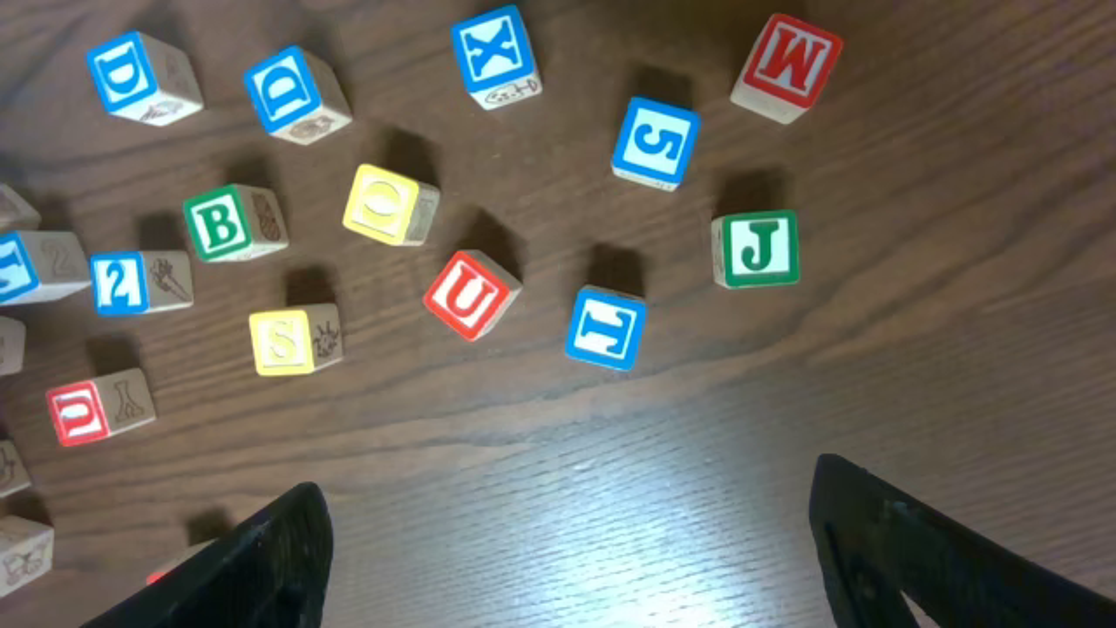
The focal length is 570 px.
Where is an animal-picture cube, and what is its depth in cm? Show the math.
Location: (300, 103)
Endpoints: (258, 116), (336, 77)
Size in the image = √((336 − 258)² + (116 − 77)²) = 87 px
Real size ≈ 4.0 cm
Distance = focal length × real size ÷ size in the image = 570 × 4.0 ÷ 87 = 26.2 cm
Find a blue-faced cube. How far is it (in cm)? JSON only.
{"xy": [145, 81], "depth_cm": 26.1}
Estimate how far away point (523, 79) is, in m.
0.242
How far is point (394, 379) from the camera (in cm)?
29.3
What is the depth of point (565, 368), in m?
0.281
